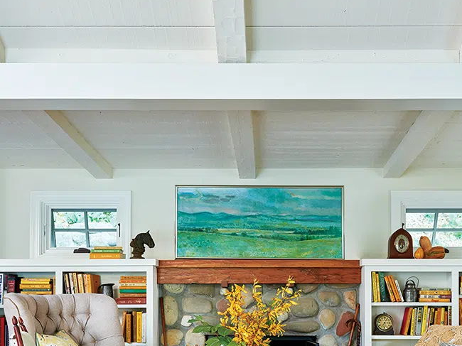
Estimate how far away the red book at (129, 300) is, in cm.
542.6
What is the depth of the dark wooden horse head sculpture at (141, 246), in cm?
537.5
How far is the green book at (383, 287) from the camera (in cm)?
547.7
